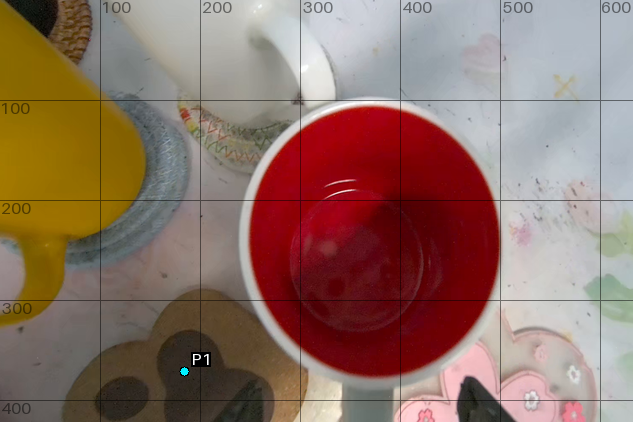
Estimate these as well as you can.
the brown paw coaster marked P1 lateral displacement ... 9.2 cm to the left
